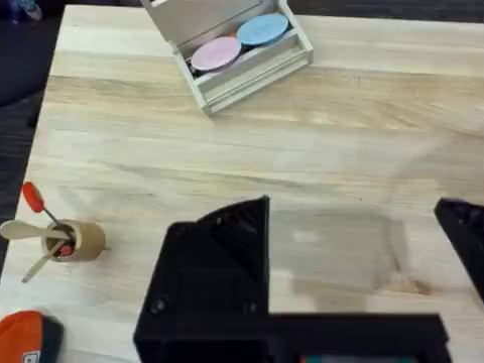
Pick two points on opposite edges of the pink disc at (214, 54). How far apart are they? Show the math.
Real size ≈ 7.9 cm
Opposite edges: (192, 66), (239, 42)
Size in pixels = sqrt((239 - 192)^2 + (66 - 42)^2) = 53 px
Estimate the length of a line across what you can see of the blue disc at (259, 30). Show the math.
Real size ≈ 8.0 cm
Opposite edges: (237, 38), (288, 21)
Size in pixels = sqrt((288 - 237)^2 + (38 - 21)^2) = 54 px
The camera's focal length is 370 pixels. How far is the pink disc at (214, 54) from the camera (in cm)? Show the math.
Depth = focal length * real size / size in pixels = 370 * 7.9 / 53 = 55.2 cm
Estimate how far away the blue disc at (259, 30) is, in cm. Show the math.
Depth = focal length * real size / size in pixels = 370 * 8.0 / 54 = 54.8 cm
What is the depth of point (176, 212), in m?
0.55
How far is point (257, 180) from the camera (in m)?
0.55
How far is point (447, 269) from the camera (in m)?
0.50
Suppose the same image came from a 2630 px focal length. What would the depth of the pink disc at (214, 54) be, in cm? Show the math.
Depth = focal length * real size / size in pixels = 2630 * 7.9 / 53 = 392.0 cm
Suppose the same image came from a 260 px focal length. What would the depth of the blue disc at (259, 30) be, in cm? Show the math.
Depth = focal length * real size / size in pixels = 260 * 8.0 / 54 = 38.5 cm
